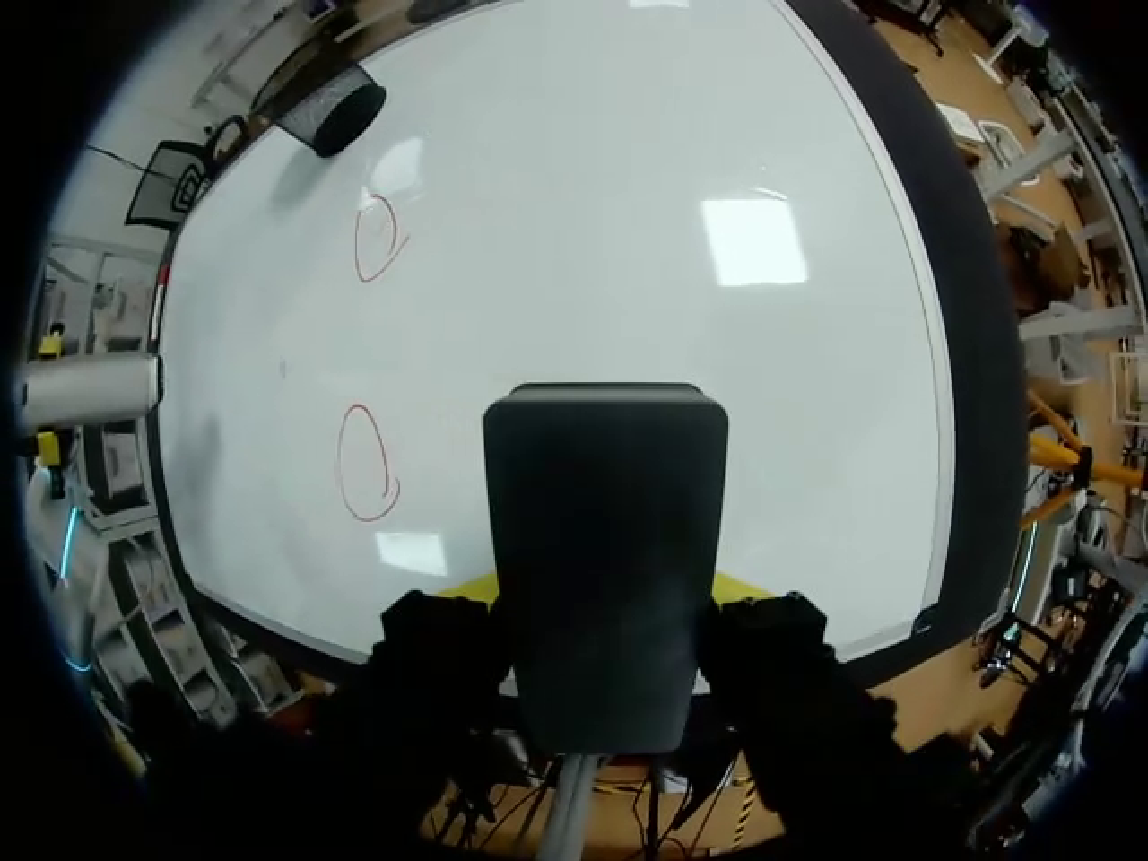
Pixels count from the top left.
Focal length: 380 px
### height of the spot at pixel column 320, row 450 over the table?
It's 0 mm up.

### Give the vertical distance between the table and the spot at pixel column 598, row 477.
Its height is 113 mm.

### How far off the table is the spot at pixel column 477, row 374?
Its height is 0 mm.

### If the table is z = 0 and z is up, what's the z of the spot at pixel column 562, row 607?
It's 111 mm up.

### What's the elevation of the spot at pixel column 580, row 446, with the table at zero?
It's 114 mm up.

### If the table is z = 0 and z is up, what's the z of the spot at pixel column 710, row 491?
It's 110 mm up.

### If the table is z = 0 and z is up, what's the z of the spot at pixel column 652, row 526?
Its height is 111 mm.

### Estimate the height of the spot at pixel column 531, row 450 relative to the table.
It's 115 mm up.

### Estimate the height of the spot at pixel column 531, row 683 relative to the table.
Its height is 110 mm.

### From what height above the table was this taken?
It's 183 mm up.

